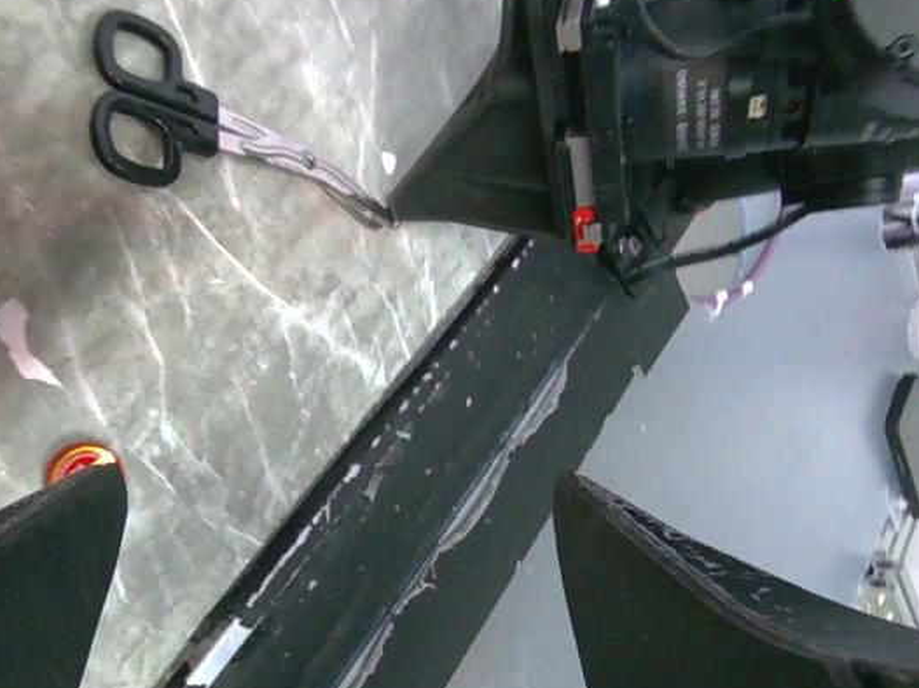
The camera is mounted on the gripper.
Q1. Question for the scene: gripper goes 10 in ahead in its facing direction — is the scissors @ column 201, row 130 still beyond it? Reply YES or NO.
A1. NO

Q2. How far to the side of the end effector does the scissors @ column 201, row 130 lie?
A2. left 58 mm

